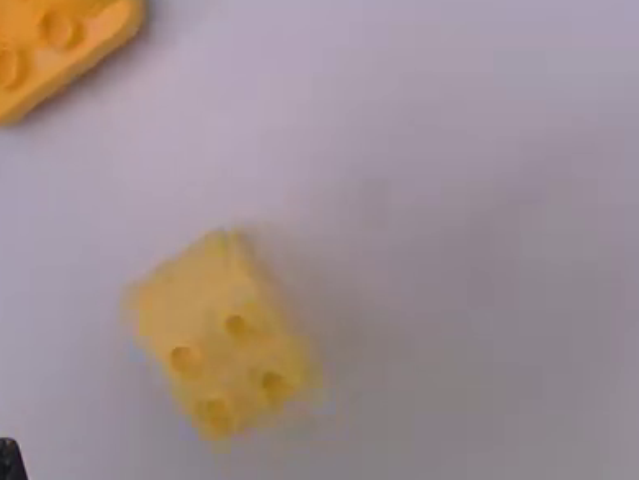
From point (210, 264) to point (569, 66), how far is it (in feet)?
0.353

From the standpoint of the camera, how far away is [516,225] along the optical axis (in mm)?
174

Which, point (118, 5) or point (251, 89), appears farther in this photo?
point (251, 89)

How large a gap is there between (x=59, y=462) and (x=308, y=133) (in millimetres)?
119

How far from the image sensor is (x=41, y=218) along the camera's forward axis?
7.08 inches

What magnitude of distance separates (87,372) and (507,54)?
14.6 centimetres

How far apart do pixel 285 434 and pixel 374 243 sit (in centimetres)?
6.0

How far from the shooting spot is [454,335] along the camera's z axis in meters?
0.178

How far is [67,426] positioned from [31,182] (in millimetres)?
70

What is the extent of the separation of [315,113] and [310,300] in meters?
0.051

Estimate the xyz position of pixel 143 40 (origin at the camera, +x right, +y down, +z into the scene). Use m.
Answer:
(-0.047, -0.054, 0.173)

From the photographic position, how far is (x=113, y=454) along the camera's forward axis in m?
0.187

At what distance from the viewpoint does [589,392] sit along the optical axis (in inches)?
7.02

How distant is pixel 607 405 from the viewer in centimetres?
17.9

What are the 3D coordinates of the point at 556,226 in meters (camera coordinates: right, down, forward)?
(0.065, -0.004, 0.174)

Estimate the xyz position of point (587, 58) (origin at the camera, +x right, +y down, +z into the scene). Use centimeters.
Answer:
(7.1, -4.8, 16.8)

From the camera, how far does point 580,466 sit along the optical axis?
0.181 m

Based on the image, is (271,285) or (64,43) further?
(271,285)

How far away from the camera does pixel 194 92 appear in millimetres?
174

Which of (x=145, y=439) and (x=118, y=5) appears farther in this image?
(x=145, y=439)

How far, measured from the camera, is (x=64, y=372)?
0.606 feet
